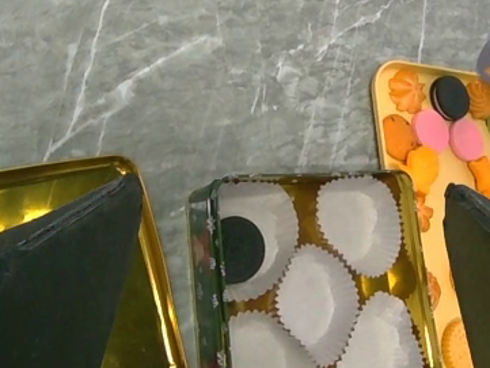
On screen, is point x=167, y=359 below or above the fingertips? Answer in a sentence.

In the picture, point x=167, y=359 is below the fingertips.

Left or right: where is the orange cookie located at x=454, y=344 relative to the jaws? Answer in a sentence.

Horizontally, the orange cookie located at x=454, y=344 is offset from the gripper to the right.

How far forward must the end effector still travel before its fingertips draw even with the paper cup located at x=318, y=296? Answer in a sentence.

Projected onto the approach axis, the distance from the fingertips to the paper cup located at x=318, y=296 comes to 75 mm.

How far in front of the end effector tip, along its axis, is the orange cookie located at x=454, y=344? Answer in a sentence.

Projected onto the approach axis, the distance from the fingertips to the orange cookie located at x=454, y=344 comes to 69 mm.

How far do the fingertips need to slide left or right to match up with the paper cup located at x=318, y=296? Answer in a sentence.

The arm's lateral step to align the jaws with the paper cup located at x=318, y=296 is 10 mm right.

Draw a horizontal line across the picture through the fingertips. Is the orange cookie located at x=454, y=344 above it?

No.

